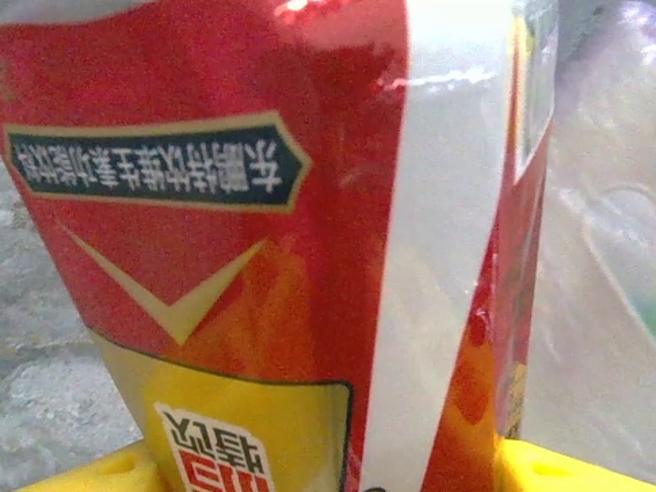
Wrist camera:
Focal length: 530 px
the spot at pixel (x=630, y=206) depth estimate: 215 millimeters
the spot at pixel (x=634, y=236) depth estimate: 214 millimeters
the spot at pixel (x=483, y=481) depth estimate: 70 millimeters
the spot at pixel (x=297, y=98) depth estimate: 45 millimeters
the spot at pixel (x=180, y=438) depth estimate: 69 millimeters
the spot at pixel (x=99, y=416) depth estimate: 305 millimeters
